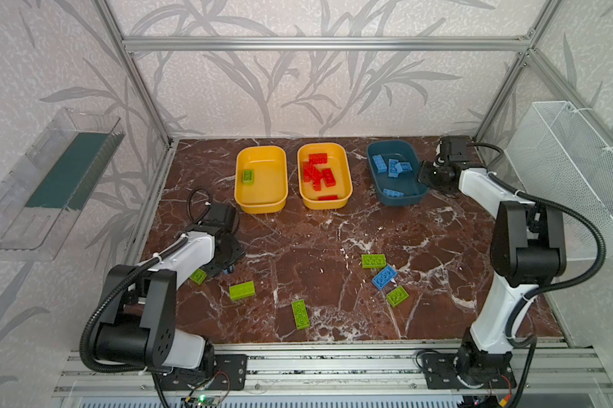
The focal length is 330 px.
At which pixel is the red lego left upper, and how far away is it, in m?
(327, 174), 1.110 m
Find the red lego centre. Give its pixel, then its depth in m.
(308, 169), 1.072 m
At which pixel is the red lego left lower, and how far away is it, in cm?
(319, 158), 114.2 cm
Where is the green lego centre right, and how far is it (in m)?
(368, 261), 0.908 m
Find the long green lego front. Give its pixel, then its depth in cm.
(299, 310), 82.5 cm
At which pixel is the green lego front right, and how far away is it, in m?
(397, 296), 0.850 m
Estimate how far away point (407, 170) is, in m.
1.09
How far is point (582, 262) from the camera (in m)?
0.81
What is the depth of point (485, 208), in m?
0.64
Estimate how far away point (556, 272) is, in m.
0.53
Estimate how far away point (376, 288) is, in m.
0.87
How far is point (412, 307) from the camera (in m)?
0.85
